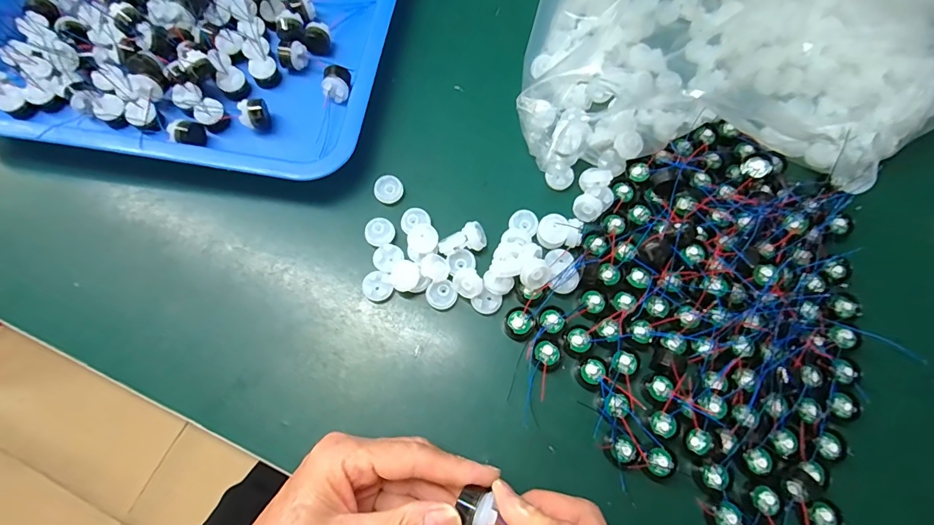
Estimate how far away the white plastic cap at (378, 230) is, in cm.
32.1
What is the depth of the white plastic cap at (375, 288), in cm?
31.0
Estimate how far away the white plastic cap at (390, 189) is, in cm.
33.5
